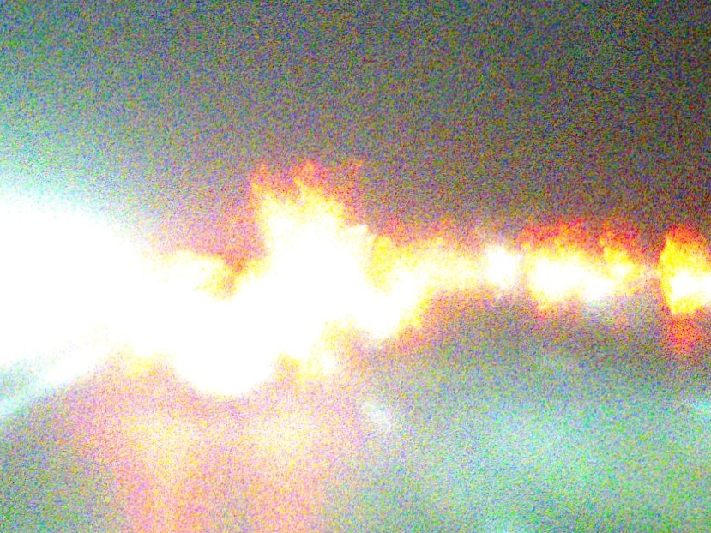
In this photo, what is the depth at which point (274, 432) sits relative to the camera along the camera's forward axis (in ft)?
94.4

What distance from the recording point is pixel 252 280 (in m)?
28.8

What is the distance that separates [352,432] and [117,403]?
233 cm

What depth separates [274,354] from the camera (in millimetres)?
28563

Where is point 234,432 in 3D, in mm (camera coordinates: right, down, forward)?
(-1181, 1613, 28747)

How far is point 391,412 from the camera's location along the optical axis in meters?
28.9

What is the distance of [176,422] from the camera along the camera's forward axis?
2870 centimetres

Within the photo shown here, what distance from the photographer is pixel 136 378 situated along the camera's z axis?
28.7 m

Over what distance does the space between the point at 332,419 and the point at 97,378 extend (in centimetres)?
234

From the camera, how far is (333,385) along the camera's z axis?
2878 centimetres

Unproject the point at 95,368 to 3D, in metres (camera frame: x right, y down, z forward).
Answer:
(-2.54, 0.99, 28.65)

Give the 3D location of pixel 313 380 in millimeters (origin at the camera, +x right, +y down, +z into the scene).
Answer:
(-412, 1105, 28729)

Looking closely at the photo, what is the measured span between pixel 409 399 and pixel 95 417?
10.1ft

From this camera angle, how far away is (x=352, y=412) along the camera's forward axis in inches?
1133

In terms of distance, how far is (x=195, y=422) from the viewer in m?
28.7

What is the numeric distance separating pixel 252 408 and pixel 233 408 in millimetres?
192

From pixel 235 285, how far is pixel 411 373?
1937 mm
